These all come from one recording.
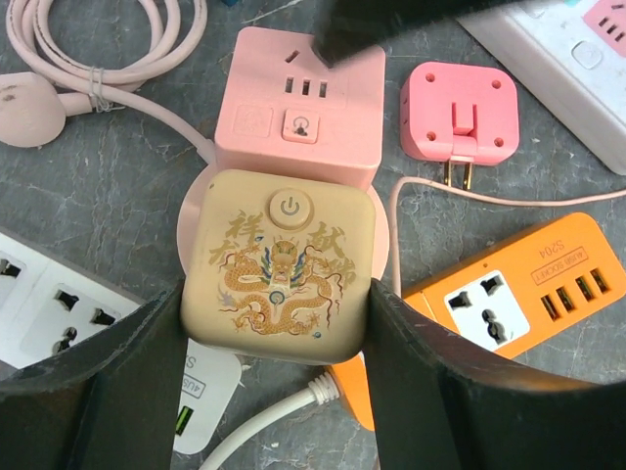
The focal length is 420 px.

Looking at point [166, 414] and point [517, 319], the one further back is point [517, 319].
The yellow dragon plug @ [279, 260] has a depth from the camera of 13 centimetres.
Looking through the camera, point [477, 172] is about 26 centimetres away.
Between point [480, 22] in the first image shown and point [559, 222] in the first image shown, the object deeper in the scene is point [480, 22] in the first image shown.
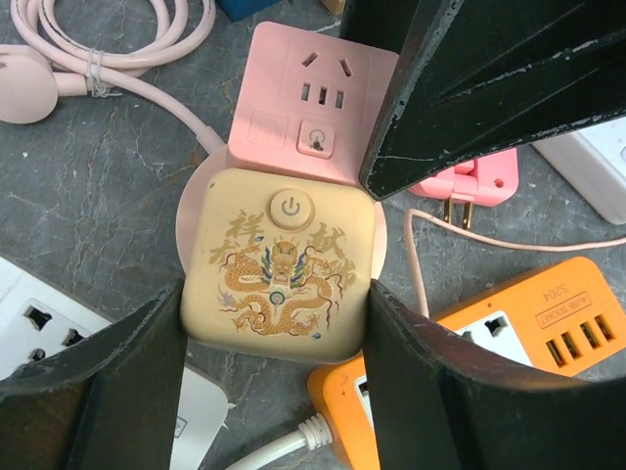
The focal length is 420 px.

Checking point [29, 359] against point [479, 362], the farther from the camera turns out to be point [29, 359].
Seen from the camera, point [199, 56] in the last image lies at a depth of 25 centimetres.
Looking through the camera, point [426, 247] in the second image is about 24 centimetres away.
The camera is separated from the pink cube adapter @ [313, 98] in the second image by 15 centimetres.
